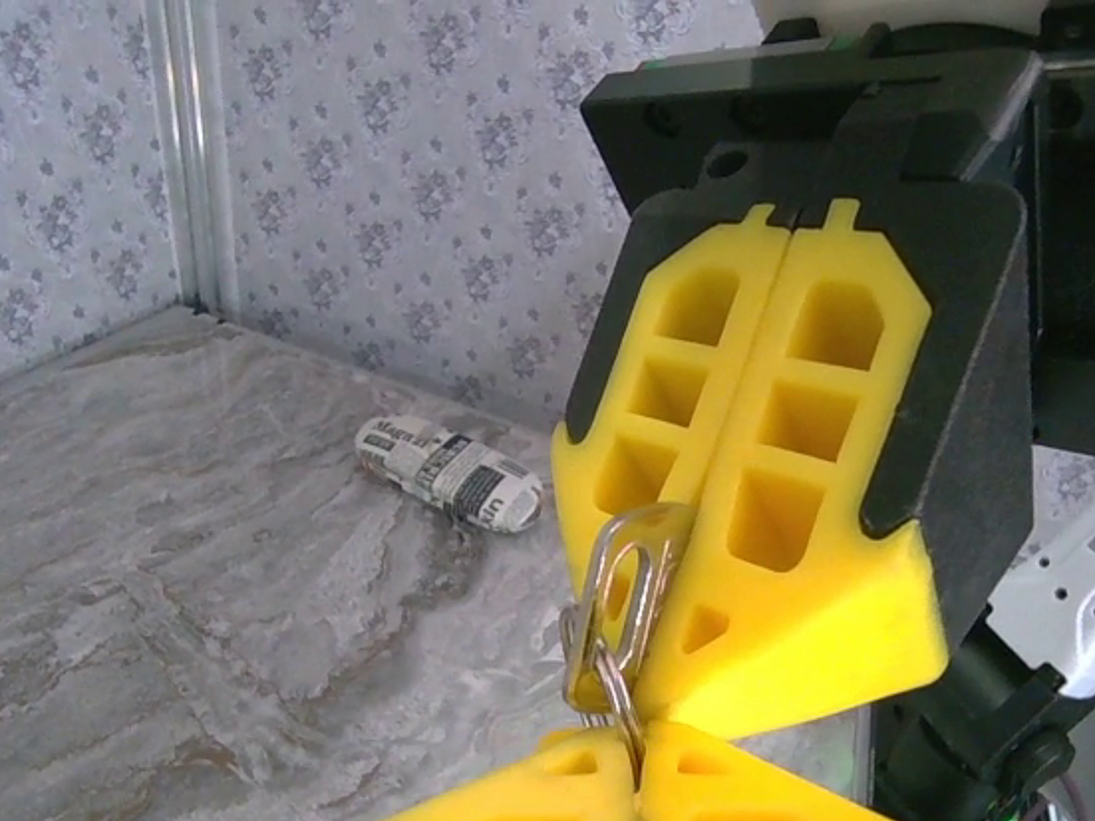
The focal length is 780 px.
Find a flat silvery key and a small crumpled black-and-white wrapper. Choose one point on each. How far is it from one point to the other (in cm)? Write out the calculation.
Flat silvery key: pixel (644, 563), depth ≈ 9.0 cm
Small crumpled black-and-white wrapper: pixel (450, 472), depth ≈ 60.3 cm
Offset across the image ≈ 13.7 cm
Depth offset = 60.3 − 9.0 = 51.3 cm
Distance = √(offset across the image² + depth offset²) = √(13.7² + 51.3²) = 53.1 cm
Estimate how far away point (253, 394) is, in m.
0.690
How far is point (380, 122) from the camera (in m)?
0.701
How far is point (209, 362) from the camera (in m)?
0.713
